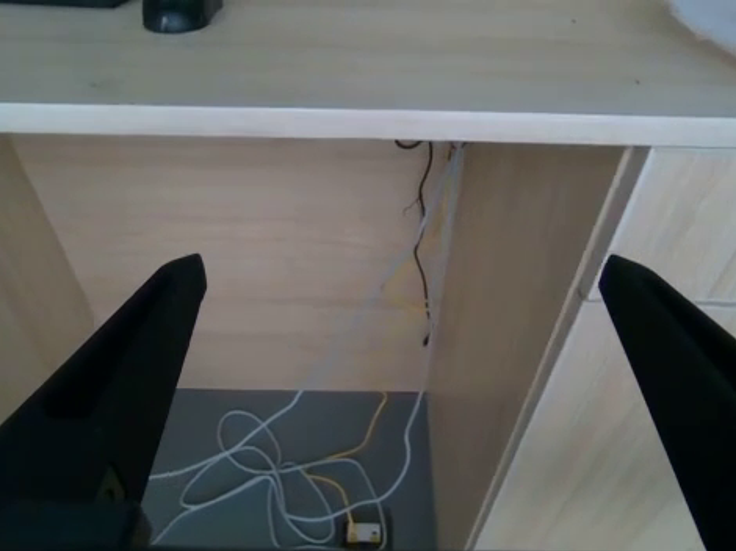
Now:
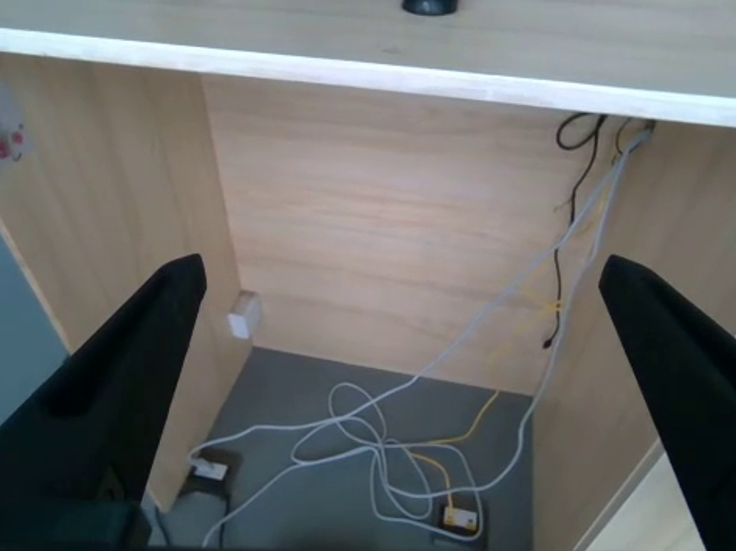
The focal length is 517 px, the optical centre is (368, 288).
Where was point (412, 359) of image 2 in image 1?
[294, 375]
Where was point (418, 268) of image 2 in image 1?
[284, 284]
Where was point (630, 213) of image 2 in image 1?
[471, 208]
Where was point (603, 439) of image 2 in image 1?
[473, 440]
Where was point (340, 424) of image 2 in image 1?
[231, 457]
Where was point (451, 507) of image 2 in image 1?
[353, 524]
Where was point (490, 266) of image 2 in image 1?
[356, 273]
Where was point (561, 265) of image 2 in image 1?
[422, 263]
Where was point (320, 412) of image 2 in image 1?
[209, 448]
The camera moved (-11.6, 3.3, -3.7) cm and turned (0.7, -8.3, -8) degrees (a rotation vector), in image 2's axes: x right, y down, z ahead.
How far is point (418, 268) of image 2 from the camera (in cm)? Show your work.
Same point in image 1: (284, 284)
Lens distortion: small
With the camera's turn undone = (284, 284) rotated by (-0.7, 8.3, 8) degrees = (360, 284)
Parallax in x = 360 − 418 = -58 px
Pixels from centre = 360 − 368 = -8 px
Depth = (focal length × move right − pixels from centre × move ahead) ÷ parallax = (517 × (-11.6) − (-8) × (-3.7)) ÷ (-58) = (-5997.2 − 29.6) ÷ (-58) = -6026.8 ÷ (-58) = 103.9 cm
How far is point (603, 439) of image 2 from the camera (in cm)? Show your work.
Same point in image 1: (473, 440)
Lens distortion: small
With the camera's turn undone = (473, 440) rotated by (-0.7, 8.3, 8) degrees = (530, 472)
Parallax in x = 530 − 603 = -73 px
Pixels from centre = 530 − 368 = 162 px
Depth = (focal length × move right − pixels from centre × move ahead) ÷ parallax = (517 × (-11.6) − 162 × (-3.7)) ÷ (-73) = (-5997.2 − (-599.4)) ÷ (-73) = -5397.8 ÷ (-73) = 73.9 cm
